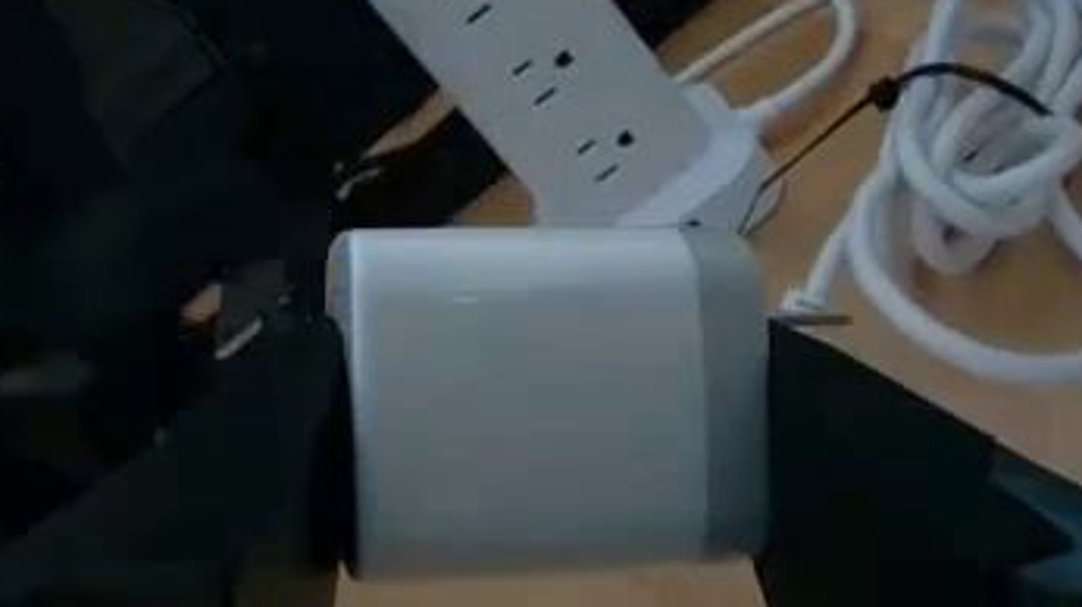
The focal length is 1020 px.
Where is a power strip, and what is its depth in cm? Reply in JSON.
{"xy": [633, 154], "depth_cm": 34.0}
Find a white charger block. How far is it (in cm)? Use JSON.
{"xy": [558, 345], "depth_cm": 8.8}
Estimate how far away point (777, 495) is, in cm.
8.8
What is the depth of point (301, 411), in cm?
8.1
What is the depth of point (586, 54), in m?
0.327
